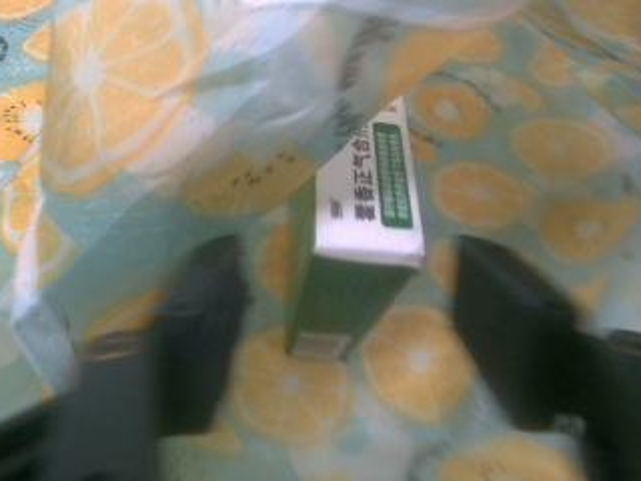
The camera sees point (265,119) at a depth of 10 cm.
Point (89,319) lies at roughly 9 cm from the camera.
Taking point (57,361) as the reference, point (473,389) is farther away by 9 cm.
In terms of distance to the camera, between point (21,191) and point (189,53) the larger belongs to point (21,191).
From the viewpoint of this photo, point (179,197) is 10 cm away.
